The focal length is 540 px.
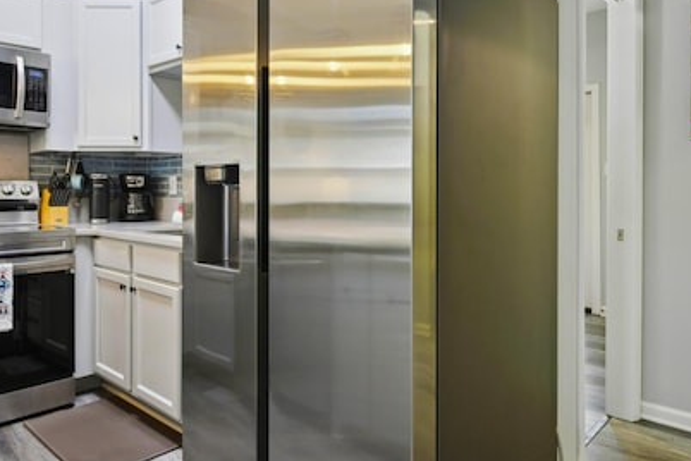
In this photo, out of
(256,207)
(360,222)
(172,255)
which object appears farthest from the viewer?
(172,255)

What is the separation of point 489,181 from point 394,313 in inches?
17.0

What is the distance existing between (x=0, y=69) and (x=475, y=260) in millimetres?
2624

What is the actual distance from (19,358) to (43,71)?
149 cm

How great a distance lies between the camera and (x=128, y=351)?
2619 millimetres

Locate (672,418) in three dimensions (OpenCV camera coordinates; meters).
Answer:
(1.54, 0.88, 2.62)

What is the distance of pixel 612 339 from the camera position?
8.86 ft

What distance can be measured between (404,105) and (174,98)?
93.4 inches

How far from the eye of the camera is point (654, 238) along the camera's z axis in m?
2.64

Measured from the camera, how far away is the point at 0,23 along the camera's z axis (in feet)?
8.82

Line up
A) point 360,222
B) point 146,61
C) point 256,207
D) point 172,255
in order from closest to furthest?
1. point 360,222
2. point 256,207
3. point 172,255
4. point 146,61

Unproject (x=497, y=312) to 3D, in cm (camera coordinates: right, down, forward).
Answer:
(40, 21, 143)

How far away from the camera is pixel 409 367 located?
1179 mm

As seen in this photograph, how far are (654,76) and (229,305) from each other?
230 centimetres

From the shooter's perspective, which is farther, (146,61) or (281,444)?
(146,61)

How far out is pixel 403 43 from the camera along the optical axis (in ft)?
3.74

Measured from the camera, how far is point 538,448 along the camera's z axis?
1.70 meters

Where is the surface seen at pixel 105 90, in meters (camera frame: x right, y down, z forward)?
(-1.36, -0.80, 2.98)

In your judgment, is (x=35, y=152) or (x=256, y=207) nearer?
(x=256, y=207)

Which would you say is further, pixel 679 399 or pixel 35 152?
pixel 35 152

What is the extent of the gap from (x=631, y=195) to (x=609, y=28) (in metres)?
0.84

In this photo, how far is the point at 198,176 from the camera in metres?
1.68

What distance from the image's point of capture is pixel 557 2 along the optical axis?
1.73m
